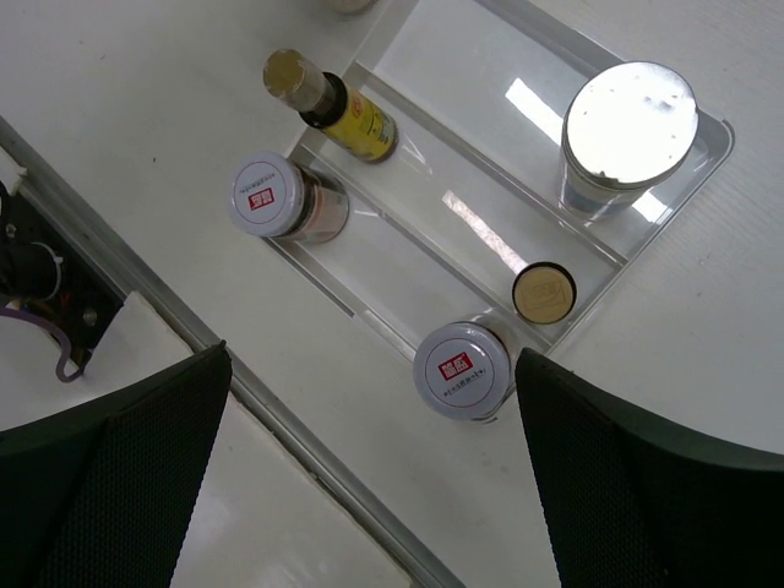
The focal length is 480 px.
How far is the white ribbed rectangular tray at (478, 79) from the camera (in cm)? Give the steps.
Physical span ≈ 27.6 cm
Edges: (378, 333), (586, 39)
Span in the image = sqrt((586 - 378)^2 + (333 - 39)^2) = 360 px
Distance = focal length * physical span / span in the image = 480 * 27.6 / 360 = 36.8 cm
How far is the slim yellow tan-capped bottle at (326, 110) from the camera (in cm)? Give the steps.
Physical span ≈ 3.4 cm
Edges: (314, 127), (345, 85)
Span in the image = sqrt((345 - 314)^2 + (127 - 85)^2) = 52 px
Distance = focal length * physical span / span in the image = 480 * 3.4 / 52 = 31.4 cm
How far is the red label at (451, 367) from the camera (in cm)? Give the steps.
Physical span ≈ 2.0 cm
Edges: (441, 373), (469, 359)
Span in the image = sqrt((469 - 441)^2 + (373 - 359)^2) = 31 px
Distance = focal length * physical span / span in the image = 480 * 2.0 / 31 = 31.0 cm
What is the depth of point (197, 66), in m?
0.468
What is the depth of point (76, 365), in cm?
53.6
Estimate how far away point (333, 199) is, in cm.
39.1
